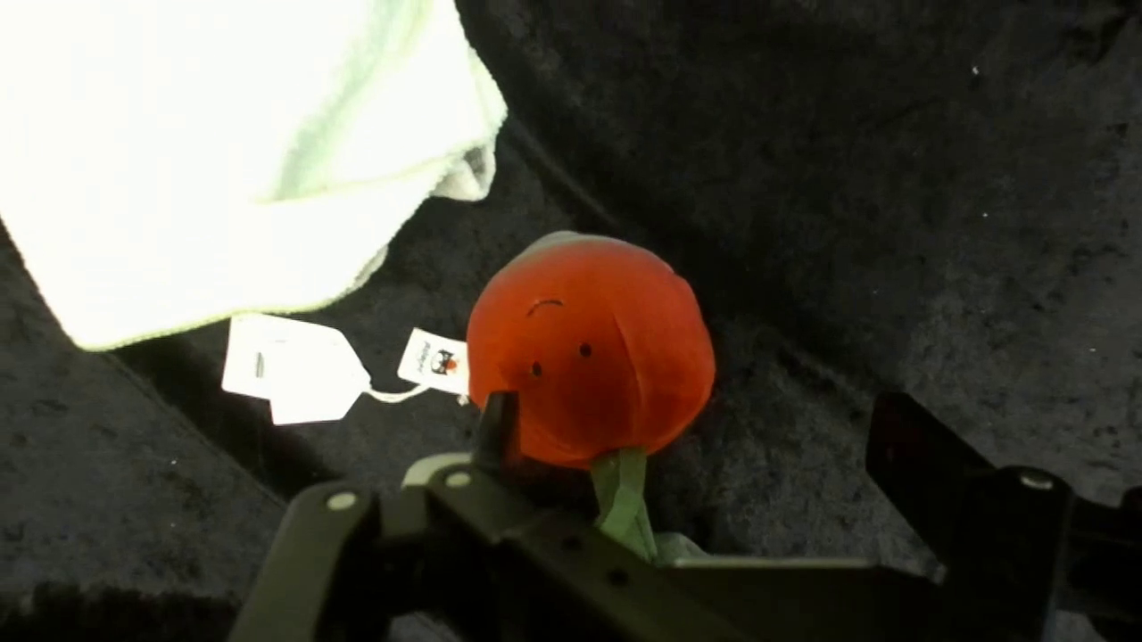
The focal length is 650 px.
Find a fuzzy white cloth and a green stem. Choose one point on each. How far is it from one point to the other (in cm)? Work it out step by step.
Fuzzy white cloth: pixel (195, 170), depth ≈ 17.8 cm
Green stem: pixel (623, 498), depth ≈ 19.6 cm
Difference in the image plane ≈ 15.0 cm
Depth difference = 19.6 - 17.8 = 1.8 cm
Distance = sqrt(difference in the image plane^2 + depth difference^2) = sqrt(15.0^2 + 1.8^2) = 15.1 cm
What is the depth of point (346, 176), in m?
0.164
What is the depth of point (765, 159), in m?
0.238
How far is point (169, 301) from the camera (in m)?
0.193
